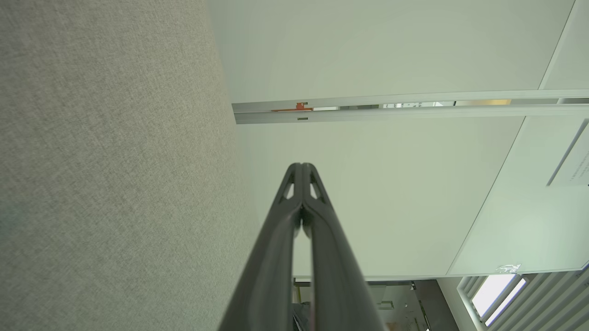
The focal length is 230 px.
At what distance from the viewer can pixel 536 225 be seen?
0.960 metres

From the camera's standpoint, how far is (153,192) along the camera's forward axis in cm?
20.3

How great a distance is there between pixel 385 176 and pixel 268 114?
0.515 meters

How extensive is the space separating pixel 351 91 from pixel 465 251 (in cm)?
107.8

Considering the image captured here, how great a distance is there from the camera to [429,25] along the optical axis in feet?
1.968

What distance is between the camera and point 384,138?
2.606 feet

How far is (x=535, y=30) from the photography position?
22.98 inches

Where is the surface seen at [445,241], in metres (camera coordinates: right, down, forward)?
(0.736, 0.406, 1.074)

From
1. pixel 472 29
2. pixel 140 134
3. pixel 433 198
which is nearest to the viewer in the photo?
pixel 140 134

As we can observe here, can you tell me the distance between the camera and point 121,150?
0.170 metres

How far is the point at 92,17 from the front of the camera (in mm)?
147

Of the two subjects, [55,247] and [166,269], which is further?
[166,269]

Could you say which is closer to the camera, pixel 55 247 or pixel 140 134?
pixel 55 247

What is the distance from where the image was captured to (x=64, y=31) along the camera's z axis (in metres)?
0.129

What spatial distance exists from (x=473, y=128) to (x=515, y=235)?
685 millimetres

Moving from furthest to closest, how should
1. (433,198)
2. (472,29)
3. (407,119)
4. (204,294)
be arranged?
(433,198) → (407,119) → (472,29) → (204,294)

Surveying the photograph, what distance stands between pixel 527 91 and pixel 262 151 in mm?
897

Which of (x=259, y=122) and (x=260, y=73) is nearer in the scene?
(x=260, y=73)

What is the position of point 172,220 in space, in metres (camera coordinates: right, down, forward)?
(-0.124, 0.064, 0.227)

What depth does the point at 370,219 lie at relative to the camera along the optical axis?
101.3cm

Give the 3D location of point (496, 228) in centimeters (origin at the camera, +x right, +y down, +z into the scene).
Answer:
(93.4, 32.8, 100.3)

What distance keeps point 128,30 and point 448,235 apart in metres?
1.323

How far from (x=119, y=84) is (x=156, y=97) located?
0.039 m
